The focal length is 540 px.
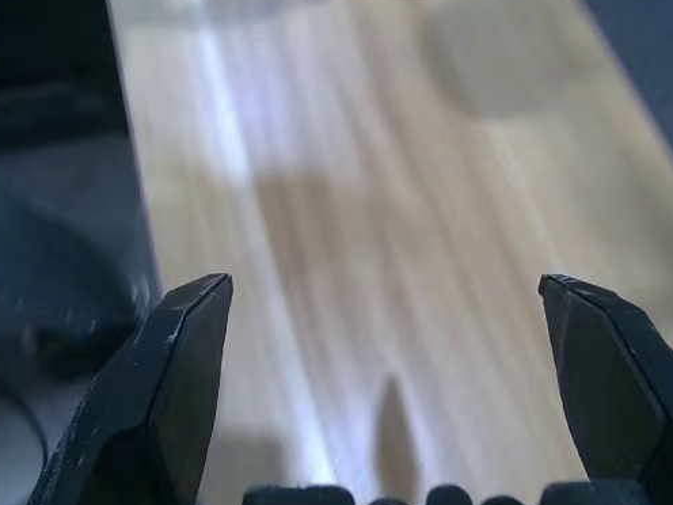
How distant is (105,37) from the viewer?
92.0 centimetres

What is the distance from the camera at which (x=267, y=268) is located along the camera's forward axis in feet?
0.830

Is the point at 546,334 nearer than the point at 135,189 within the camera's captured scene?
Yes

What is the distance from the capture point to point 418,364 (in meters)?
0.242

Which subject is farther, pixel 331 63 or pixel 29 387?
pixel 29 387

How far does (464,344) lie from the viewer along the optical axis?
9.75 inches

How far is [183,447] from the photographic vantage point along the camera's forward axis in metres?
0.092

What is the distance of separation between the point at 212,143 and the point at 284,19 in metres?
0.096

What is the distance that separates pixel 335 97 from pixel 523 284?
0.465 ft

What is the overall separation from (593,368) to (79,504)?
0.283ft

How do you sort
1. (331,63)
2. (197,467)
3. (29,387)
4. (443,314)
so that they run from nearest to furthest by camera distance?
1. (197,467)
2. (443,314)
3. (331,63)
4. (29,387)

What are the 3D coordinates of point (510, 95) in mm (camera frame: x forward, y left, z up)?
(313, -102, 91)

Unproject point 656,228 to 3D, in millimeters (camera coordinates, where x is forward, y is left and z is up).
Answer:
(284, -171, 13)

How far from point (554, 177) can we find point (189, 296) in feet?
0.790

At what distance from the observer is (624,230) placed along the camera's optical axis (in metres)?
0.282

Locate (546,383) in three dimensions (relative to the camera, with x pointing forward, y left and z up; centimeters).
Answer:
(24.3, -9.6, -6.0)

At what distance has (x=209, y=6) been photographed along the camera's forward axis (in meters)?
0.316

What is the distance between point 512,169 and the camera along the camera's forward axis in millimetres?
291

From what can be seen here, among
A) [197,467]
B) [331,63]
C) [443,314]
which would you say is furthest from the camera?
[331,63]

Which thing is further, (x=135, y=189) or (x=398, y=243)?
(x=135, y=189)

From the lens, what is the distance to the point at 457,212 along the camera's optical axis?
0.276 m

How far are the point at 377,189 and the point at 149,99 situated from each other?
12.9 cm

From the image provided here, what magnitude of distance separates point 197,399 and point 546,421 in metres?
0.187
